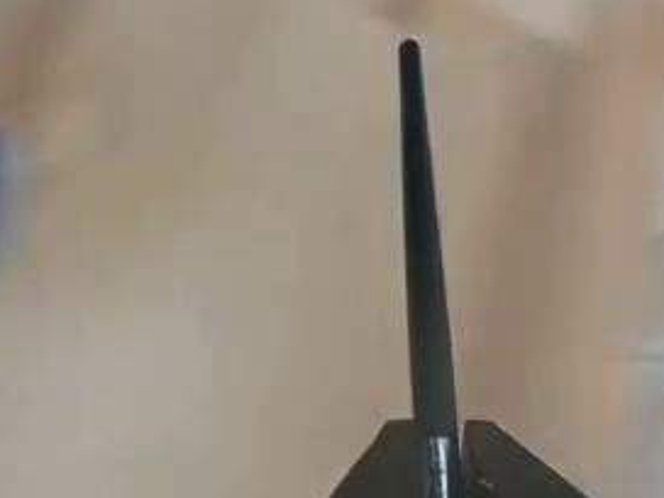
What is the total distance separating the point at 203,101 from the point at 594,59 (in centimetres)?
13.1

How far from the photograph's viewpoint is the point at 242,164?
7.61 inches

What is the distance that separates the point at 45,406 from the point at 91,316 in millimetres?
21

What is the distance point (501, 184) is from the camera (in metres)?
0.219

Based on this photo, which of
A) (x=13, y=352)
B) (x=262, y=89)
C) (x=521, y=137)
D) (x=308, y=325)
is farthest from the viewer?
(x=521, y=137)

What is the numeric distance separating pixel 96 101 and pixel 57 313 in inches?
2.11

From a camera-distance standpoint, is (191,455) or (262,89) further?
(262,89)

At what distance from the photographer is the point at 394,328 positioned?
18.7 centimetres

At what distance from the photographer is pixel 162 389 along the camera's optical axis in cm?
16.2

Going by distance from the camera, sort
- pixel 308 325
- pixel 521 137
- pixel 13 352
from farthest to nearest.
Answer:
pixel 521 137 > pixel 308 325 > pixel 13 352

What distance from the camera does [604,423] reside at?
0.640ft

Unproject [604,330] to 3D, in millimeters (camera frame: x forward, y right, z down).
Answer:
(208, 73, 22)

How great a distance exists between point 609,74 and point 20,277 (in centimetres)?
18.8

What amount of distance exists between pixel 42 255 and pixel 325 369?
0.212 ft

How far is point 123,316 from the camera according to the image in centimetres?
16.7

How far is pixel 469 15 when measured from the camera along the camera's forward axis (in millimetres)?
246

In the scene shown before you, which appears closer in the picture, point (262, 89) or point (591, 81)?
point (262, 89)

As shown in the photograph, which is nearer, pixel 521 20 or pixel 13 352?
pixel 13 352

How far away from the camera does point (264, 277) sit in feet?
0.597

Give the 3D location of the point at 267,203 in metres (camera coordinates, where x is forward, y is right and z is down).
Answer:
(0.191, -0.015, -0.010)

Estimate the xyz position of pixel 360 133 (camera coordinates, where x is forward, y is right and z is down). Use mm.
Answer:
(210, 8, -30)

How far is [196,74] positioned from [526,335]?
105 millimetres

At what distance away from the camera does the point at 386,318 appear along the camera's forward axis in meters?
0.187
